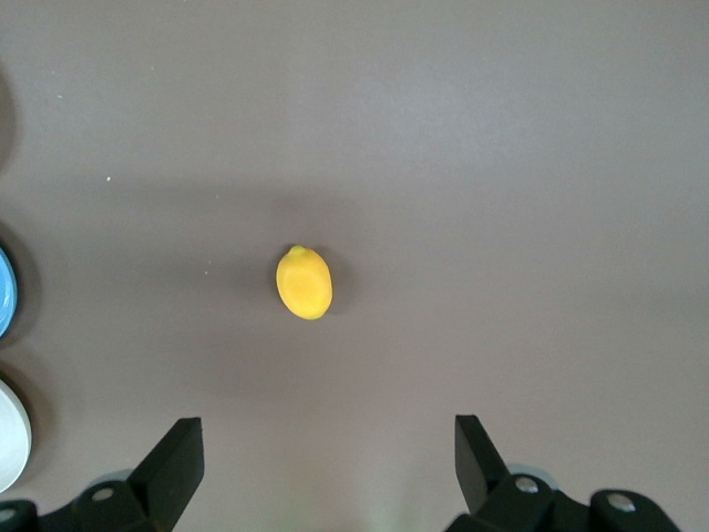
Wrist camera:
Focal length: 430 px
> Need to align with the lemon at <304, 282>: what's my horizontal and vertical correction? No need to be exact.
5 cm left, 1 cm up
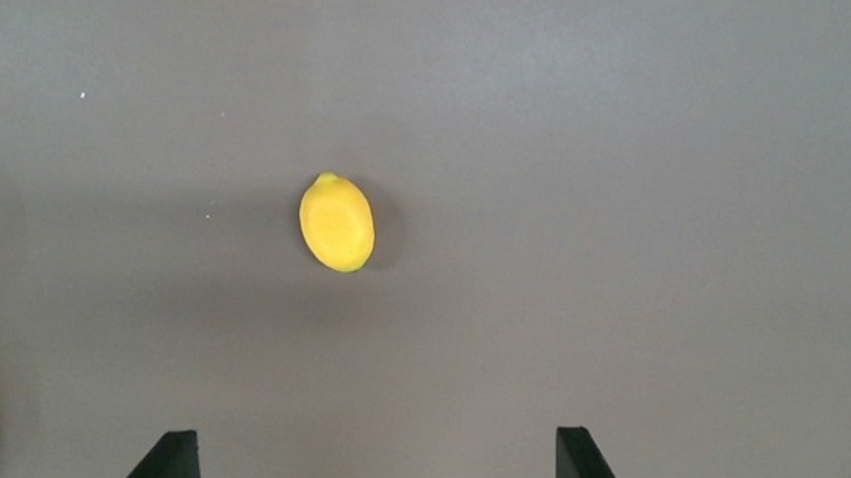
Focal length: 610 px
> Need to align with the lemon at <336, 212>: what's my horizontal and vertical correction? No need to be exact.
6 cm left, 2 cm up
